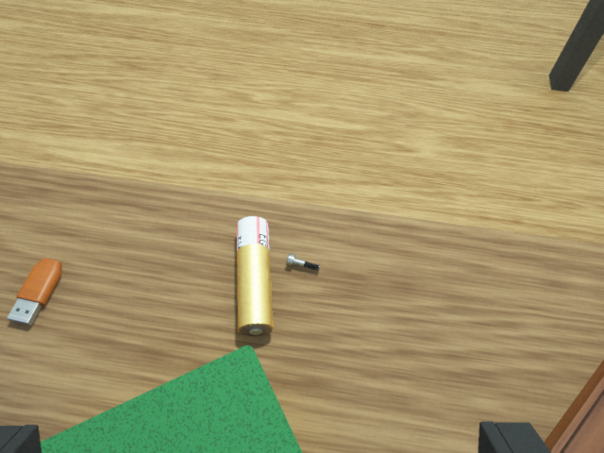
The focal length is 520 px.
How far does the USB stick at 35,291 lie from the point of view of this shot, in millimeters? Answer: 280 millimeters.
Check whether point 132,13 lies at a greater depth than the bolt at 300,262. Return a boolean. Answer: True
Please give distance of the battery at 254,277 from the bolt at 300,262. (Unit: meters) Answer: 0.032 meters.
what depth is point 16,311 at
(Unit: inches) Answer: 10.8 inches.
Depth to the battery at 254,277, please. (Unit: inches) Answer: 10.8 inches.
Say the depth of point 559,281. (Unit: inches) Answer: 11.8 inches.
